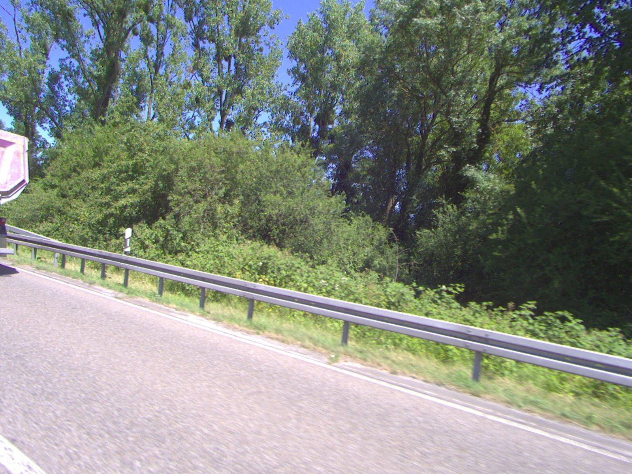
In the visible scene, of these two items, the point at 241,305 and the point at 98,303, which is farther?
the point at 241,305

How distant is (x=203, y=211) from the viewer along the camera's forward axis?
1343cm

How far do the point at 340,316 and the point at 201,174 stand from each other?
382 inches

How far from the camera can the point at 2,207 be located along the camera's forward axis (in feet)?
23.8

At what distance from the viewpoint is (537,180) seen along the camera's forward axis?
12159mm

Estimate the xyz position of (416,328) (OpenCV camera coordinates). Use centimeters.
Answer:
(148, 131, 580)

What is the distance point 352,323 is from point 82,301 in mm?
5073

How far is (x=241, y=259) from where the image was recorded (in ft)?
36.5

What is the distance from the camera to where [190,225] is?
42.9ft

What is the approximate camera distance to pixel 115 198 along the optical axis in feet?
46.2

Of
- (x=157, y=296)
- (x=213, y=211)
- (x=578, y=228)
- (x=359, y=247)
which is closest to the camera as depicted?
(x=157, y=296)

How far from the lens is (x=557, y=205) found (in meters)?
11.4

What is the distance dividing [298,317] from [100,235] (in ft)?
31.5

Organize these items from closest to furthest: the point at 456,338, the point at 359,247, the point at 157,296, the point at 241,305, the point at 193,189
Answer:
1. the point at 456,338
2. the point at 157,296
3. the point at 241,305
4. the point at 193,189
5. the point at 359,247

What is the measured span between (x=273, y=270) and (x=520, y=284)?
808 centimetres

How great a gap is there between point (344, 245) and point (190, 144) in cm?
719

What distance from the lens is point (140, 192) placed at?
13.6 metres

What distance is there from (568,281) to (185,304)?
10.0 m

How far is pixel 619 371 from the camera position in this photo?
4.64 m

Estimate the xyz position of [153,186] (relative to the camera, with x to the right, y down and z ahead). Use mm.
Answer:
(-5933, -1774, 14030)

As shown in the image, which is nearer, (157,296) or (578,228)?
(157,296)

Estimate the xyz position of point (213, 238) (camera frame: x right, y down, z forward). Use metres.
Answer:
(-3.56, 0.05, 13.38)

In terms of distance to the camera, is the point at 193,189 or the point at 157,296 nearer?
the point at 157,296
